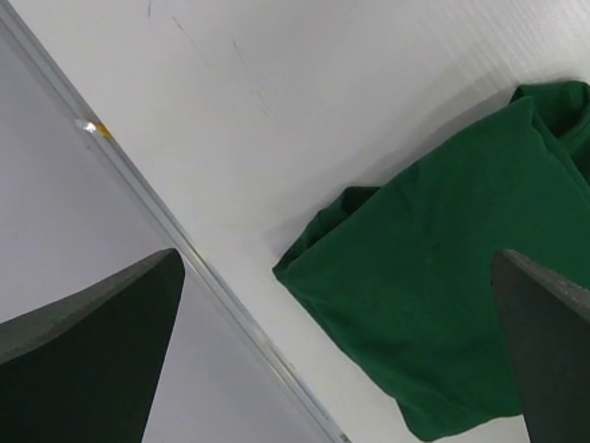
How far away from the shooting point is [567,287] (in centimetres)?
10.6

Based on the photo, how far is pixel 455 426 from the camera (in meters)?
0.404

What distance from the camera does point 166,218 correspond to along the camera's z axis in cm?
49.1

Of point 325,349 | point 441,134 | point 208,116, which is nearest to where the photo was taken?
point 441,134

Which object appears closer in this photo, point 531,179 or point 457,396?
point 531,179

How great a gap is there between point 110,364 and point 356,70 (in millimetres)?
287

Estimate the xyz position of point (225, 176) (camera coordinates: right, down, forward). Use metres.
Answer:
(-0.055, -0.037, 0.431)

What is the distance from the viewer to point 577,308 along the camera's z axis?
0.094 meters

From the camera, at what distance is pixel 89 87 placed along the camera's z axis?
445 mm

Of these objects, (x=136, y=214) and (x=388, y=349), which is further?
(x=136, y=214)

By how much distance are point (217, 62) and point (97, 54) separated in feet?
0.356

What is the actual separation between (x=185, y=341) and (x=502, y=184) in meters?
0.334

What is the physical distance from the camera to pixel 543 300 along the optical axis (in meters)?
0.108

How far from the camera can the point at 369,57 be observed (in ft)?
1.135

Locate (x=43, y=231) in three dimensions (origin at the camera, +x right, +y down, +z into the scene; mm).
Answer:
(-207, 8, 452)

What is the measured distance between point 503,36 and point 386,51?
2.92 inches

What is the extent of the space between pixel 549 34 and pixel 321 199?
0.195 meters

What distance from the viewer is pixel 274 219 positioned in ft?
1.415

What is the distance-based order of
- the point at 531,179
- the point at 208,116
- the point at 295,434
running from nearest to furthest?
the point at 531,179 → the point at 208,116 → the point at 295,434

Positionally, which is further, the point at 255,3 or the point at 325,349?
the point at 325,349

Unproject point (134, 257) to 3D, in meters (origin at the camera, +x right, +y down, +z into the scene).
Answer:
(-0.149, 0.033, 0.508)

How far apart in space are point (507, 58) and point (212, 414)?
396 mm

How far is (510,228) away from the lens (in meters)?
0.317
